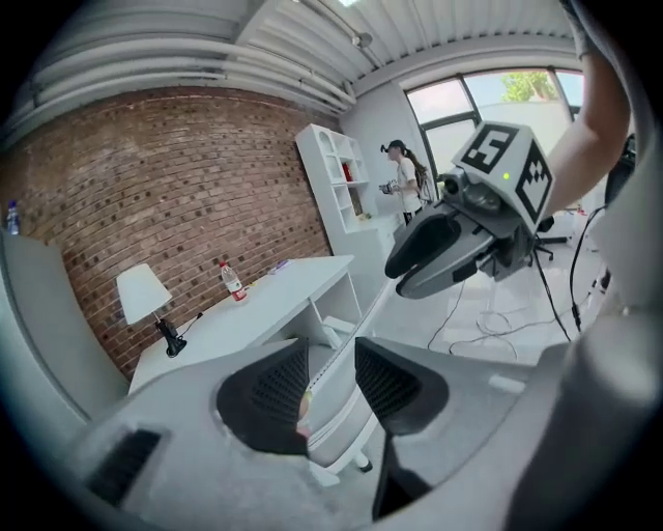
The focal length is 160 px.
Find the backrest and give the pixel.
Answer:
(340, 425)

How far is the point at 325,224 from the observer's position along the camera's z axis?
1679 millimetres

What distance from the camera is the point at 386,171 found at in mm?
2166

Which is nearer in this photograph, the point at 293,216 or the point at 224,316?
the point at 224,316

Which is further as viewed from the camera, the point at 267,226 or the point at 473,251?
the point at 267,226

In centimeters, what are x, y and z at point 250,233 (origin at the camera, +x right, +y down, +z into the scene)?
(-63.5, -21.5, 113.6)

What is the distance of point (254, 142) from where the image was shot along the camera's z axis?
3.672 feet

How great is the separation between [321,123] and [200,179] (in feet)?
6.10

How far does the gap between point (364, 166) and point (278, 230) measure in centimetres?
167.5

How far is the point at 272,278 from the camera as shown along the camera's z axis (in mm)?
972

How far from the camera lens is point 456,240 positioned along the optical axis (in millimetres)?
121

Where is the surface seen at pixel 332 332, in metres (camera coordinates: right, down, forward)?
(0.003, 0.351, 0.733)

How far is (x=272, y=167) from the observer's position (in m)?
1.27

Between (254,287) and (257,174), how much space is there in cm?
95.2

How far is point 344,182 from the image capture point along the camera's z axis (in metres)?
1.56

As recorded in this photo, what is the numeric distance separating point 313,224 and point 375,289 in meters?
0.97

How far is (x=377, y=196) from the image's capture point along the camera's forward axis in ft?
7.79

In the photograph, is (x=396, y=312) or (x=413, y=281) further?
(x=396, y=312)
